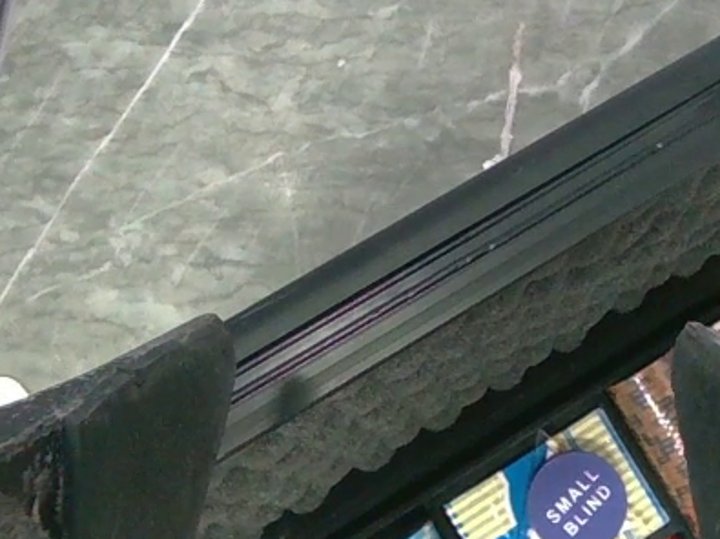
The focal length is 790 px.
The 3D distance between the spot at pixel (607, 346) and the spot at pixel (615, 301) comes to 1.0 inches.
The spot at pixel (230, 201) appears at a camera distance of 17.2 inches.
Relative to the camera, the spot at pixel (615, 301) sits at a depth of 14.0 inches.
